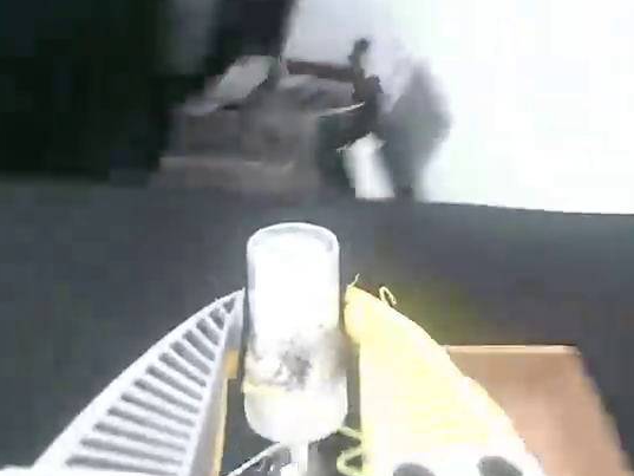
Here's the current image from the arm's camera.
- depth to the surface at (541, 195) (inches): 42
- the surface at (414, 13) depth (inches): 56
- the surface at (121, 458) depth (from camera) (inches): 3
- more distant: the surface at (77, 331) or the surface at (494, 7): surface at (494, 7)
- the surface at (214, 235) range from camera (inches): 19
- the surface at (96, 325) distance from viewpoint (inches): 16
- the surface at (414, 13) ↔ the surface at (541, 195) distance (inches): 26
